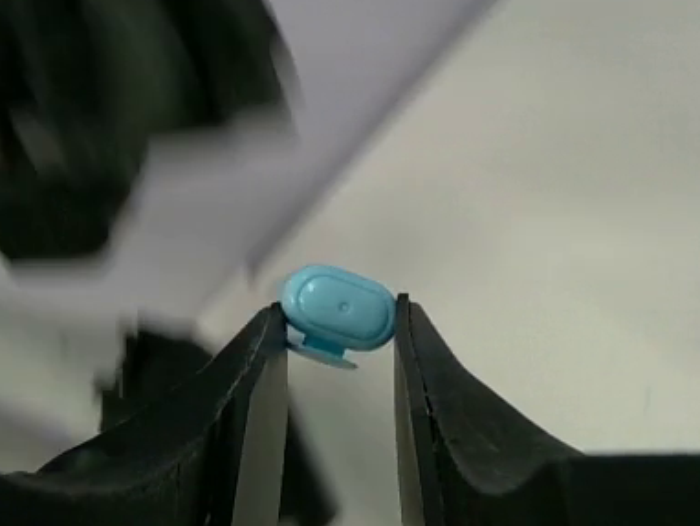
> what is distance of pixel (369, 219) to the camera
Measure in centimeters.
70.3 cm
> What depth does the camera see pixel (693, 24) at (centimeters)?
50.6 cm
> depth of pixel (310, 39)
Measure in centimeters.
73.0 cm
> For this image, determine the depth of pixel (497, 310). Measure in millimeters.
492 mm
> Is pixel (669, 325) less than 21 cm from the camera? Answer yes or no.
no
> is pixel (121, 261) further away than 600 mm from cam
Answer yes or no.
yes
